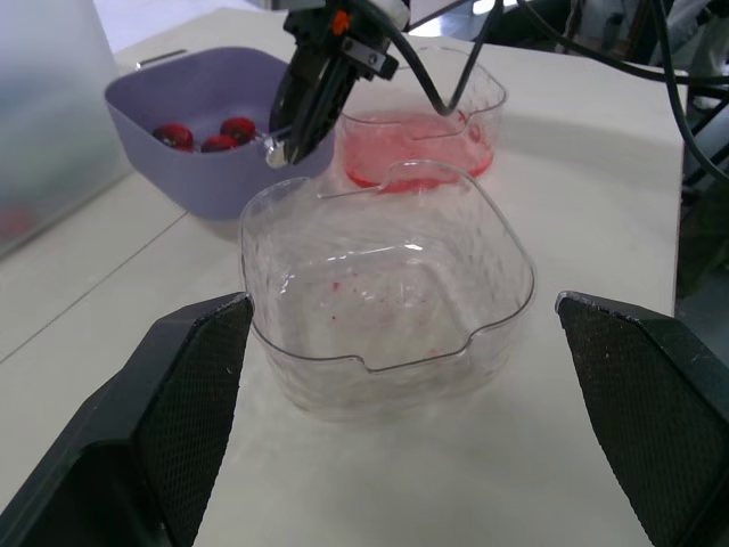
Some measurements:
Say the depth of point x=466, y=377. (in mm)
269 millimetres
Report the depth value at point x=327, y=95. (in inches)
10.9 inches
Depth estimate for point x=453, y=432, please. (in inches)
9.7 inches
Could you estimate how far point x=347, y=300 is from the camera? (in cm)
31.4 centimetres
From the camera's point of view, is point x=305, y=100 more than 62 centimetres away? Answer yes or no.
no
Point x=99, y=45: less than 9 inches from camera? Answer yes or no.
no
